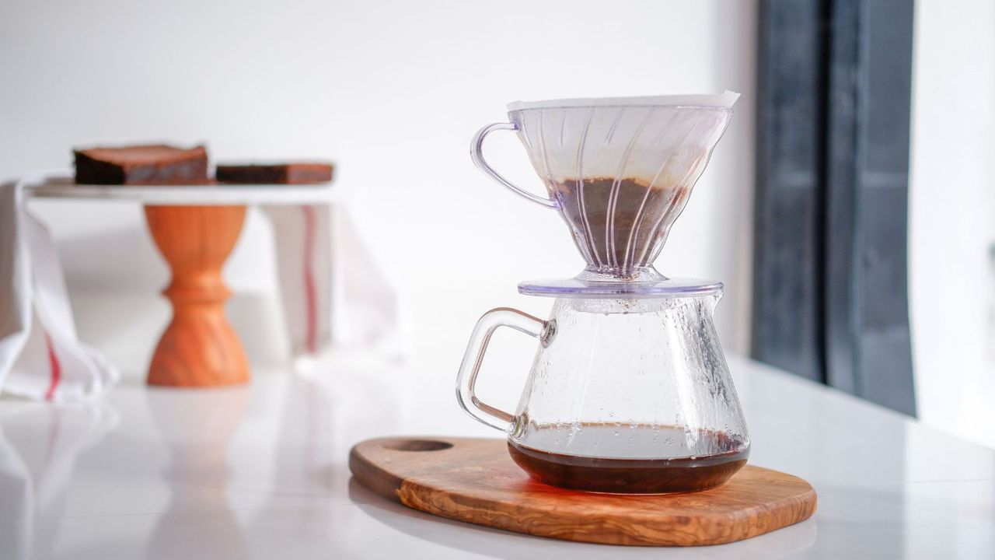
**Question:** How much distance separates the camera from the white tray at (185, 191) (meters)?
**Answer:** 1.21 m

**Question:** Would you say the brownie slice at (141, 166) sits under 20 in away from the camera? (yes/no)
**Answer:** No

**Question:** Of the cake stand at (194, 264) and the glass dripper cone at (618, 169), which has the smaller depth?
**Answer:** The glass dripper cone

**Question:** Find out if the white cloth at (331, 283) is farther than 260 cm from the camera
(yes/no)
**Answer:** No

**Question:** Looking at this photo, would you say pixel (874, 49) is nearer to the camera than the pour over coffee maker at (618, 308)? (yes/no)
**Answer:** No

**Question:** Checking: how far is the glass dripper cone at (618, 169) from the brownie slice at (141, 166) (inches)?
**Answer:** 20 in

